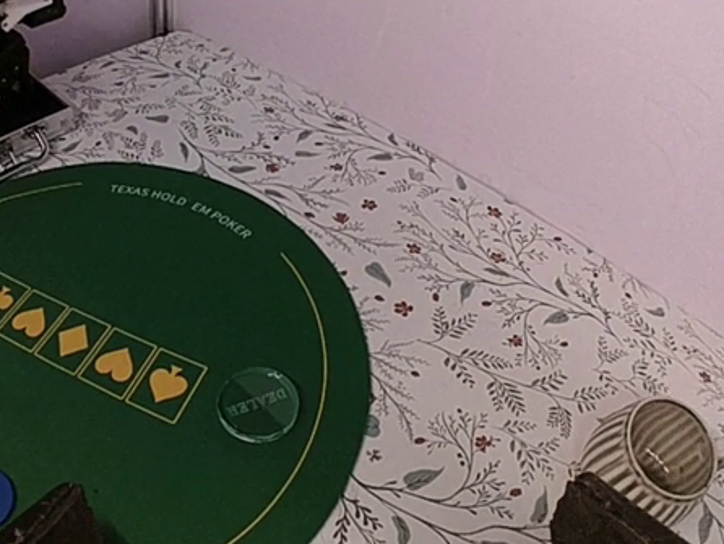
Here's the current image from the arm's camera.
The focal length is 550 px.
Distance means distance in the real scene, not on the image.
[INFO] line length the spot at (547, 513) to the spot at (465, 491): 7 cm
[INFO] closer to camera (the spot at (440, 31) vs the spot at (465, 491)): The spot at (465, 491)
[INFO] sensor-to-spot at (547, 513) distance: 38 cm
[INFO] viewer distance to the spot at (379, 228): 56 cm
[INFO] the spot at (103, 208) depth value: 51 cm
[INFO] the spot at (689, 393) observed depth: 48 cm
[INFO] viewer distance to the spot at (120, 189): 54 cm
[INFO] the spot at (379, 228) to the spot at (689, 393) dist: 36 cm
